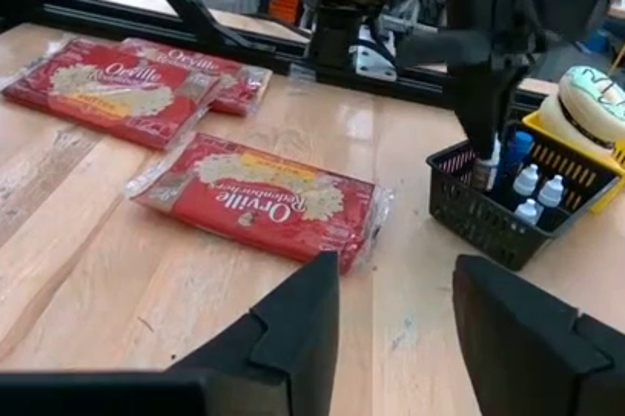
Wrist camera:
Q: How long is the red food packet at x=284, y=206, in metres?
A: 0.181 metres, roughly.
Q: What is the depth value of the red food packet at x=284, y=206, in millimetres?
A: 361 millimetres or so.
